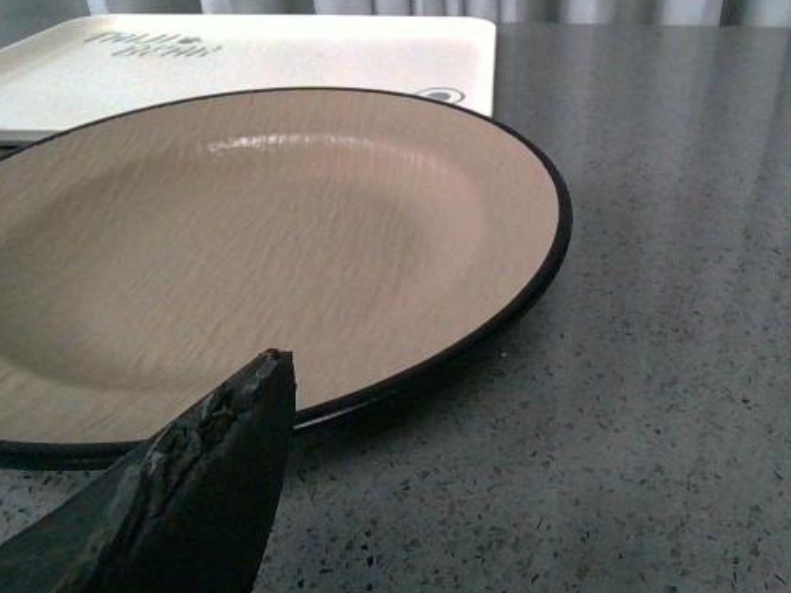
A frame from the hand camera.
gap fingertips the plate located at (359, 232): 6.7 inches.
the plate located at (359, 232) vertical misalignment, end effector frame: Down 2.5 inches.
